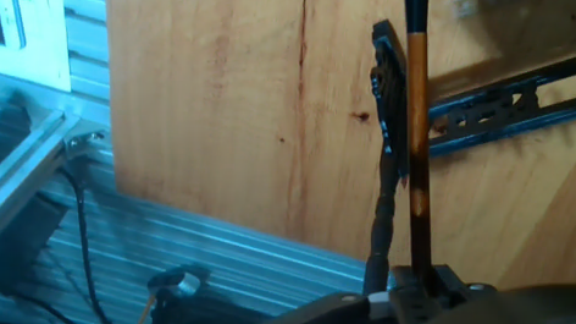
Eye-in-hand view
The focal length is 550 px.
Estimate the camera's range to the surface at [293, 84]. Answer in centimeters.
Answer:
50.3
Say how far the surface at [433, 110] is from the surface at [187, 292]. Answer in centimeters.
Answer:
42.2
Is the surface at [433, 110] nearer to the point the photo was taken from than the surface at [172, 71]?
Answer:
Yes
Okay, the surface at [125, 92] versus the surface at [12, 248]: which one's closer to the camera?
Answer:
surface at [125, 92]
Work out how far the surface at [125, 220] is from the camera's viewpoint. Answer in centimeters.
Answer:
68.5
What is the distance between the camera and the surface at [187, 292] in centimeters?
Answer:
69.1
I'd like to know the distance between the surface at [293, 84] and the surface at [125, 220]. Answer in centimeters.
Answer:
30.4
